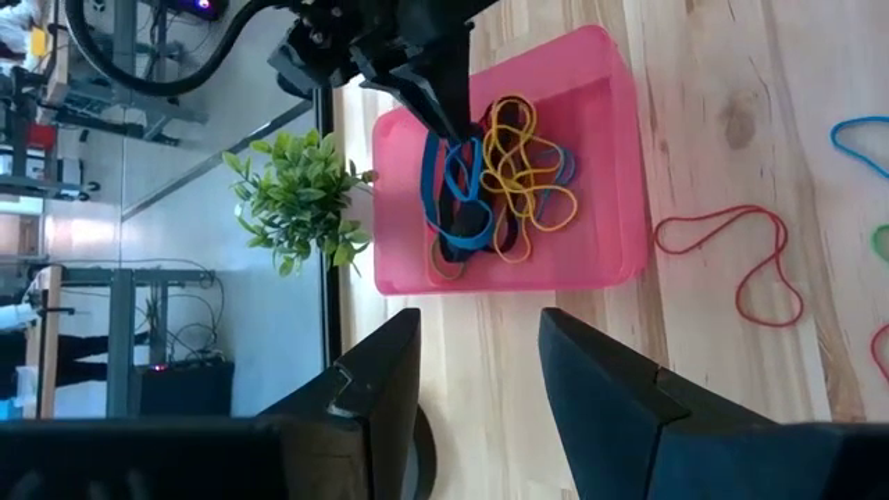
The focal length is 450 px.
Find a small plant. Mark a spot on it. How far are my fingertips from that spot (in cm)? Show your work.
Where the fingertips would meet: pixel (489, 332), depth ≈ 11.0 cm
Small plant: pixel (295, 196), depth ≈ 44.4 cm
Forward = object depth − fingertip depth = 44.4 − 11.0 = 33.4 cm
Right of the fingertips ≈ -16.1 cm
Down from the fingertips ≈ -7.6 cm
Distance = √(forward² + right² + down²) = √(33.4² + (-16.1)² + (-7.6)²) = 37.8 cm
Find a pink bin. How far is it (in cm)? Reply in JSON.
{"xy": [570, 75], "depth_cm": 37.4}
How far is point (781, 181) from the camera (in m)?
0.288
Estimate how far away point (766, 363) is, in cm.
28.7
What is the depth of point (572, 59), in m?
0.350
